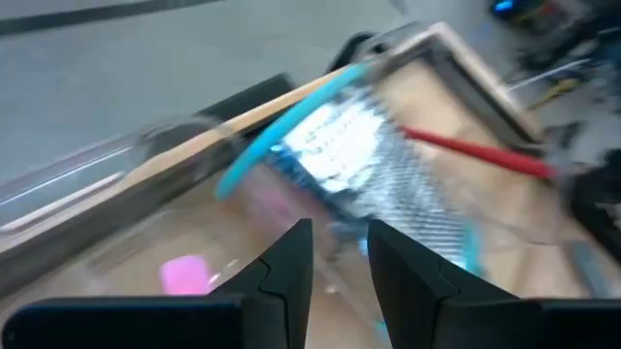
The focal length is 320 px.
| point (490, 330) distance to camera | 4 cm. |
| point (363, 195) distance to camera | 21 cm. |
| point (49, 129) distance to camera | 105 cm. |
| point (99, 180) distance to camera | 24 cm. |
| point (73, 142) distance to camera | 105 cm. |
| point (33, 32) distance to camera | 118 cm. |
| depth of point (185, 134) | 28 cm. |
